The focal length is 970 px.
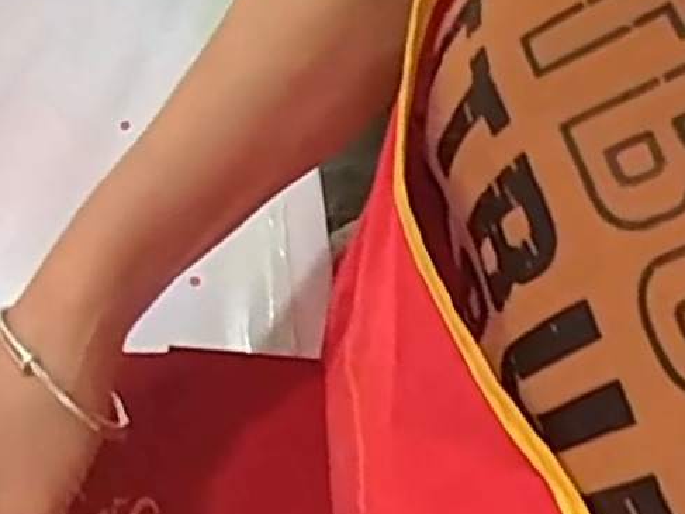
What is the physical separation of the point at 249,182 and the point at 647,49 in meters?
0.183

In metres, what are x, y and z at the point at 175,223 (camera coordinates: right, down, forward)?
(-0.055, -0.011, 0.317)

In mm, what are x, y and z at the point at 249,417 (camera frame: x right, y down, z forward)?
(-38, 63, 399)

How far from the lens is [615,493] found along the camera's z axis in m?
0.172

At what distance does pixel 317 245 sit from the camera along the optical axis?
473mm

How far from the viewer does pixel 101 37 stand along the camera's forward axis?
0.517 metres

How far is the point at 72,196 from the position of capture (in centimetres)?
48.4

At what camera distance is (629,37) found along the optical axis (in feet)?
0.566

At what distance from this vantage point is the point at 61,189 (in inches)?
18.98

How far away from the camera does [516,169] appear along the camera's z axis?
186 millimetres

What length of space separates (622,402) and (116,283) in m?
0.180

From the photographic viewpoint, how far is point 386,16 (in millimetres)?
331

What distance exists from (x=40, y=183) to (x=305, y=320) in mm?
150

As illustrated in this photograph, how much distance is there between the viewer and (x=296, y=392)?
40.9 cm

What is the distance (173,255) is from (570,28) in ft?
0.583

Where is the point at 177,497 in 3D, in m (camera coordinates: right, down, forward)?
(-0.063, 0.089, 0.374)
